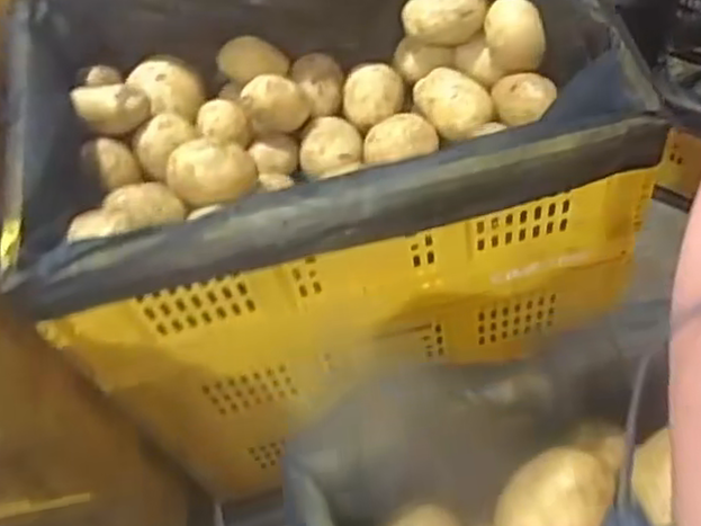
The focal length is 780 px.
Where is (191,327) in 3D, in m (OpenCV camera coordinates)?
(-0.155, 0.062, 0.802)

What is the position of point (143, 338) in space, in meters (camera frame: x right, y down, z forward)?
(-0.206, 0.074, 0.820)

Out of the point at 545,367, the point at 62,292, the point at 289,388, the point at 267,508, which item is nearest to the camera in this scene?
the point at 545,367

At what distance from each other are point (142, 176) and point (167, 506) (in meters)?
0.495

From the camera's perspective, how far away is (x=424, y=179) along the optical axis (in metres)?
0.684

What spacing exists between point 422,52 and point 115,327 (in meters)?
0.493

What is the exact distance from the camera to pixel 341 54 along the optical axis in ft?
3.246

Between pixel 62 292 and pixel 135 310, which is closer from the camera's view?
pixel 62 292

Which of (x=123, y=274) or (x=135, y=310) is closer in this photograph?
(x=123, y=274)

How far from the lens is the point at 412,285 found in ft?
2.725

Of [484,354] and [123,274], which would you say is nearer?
[123,274]

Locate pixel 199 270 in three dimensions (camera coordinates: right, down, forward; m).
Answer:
(-0.130, 0.005, 0.703)

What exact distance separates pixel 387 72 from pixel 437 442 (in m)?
0.544

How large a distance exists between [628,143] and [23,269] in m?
0.531

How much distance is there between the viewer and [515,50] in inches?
35.90

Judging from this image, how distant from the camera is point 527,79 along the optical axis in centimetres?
90.9

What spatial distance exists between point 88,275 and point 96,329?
0.365 feet

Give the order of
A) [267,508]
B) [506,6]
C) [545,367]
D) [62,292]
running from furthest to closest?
[267,508] → [506,6] → [62,292] → [545,367]

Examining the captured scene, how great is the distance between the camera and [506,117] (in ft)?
3.014

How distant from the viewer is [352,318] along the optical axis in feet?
2.823

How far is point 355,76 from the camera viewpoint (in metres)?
0.971

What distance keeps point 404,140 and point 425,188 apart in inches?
10.07

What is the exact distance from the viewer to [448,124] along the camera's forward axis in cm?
93.3
